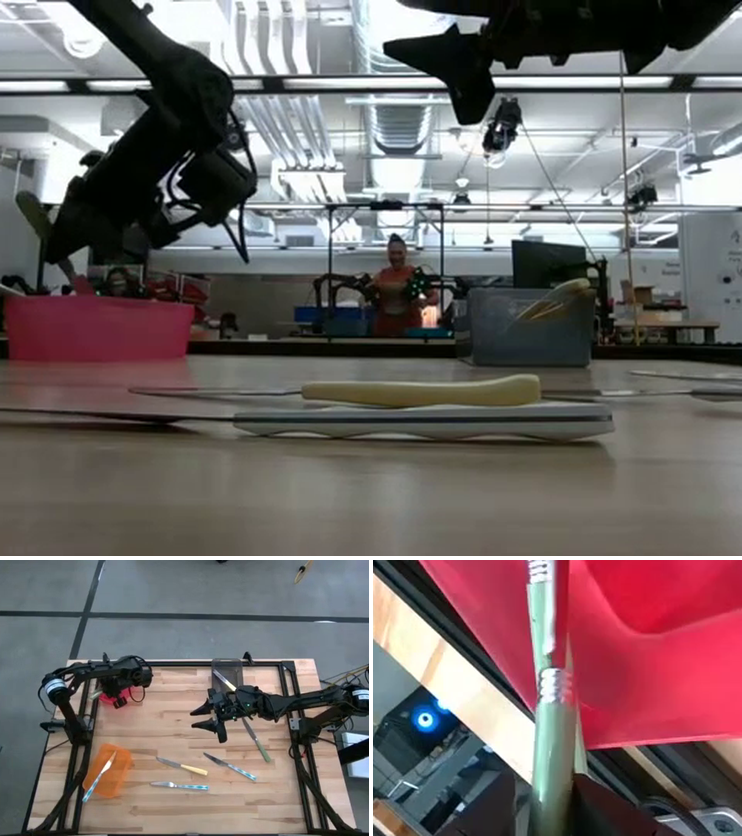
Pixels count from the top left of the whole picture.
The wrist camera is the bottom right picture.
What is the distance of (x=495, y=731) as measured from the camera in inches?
13.63

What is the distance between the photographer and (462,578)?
167 mm

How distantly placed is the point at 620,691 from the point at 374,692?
108.63 inches

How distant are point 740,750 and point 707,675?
0.085 metres

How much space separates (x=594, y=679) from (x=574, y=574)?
0.164 ft

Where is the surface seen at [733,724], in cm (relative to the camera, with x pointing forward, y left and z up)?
(12.9, -5.3, -0.8)

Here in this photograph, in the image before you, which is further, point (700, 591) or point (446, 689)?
point (446, 689)

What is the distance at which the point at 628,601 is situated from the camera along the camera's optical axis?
0.190 metres

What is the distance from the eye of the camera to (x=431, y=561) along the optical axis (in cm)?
16.1

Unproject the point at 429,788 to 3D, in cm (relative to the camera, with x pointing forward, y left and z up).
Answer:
(118.1, 39.6, -27.9)

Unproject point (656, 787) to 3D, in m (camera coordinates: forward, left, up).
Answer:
(0.244, -0.058, -0.053)

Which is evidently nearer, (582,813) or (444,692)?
(582,813)

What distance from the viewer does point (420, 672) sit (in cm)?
34.5

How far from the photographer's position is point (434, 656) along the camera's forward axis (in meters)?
0.316

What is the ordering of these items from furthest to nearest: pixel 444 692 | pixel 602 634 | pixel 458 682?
pixel 444 692
pixel 458 682
pixel 602 634

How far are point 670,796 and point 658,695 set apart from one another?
105 millimetres

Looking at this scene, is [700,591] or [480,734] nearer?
[700,591]

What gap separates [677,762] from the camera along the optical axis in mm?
219

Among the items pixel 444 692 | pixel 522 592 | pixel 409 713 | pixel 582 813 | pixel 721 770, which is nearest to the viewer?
pixel 582 813

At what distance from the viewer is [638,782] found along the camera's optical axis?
0.249 metres

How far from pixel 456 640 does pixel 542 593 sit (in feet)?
0.560

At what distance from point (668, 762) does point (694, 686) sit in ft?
0.276

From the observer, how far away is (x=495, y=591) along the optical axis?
0.169m
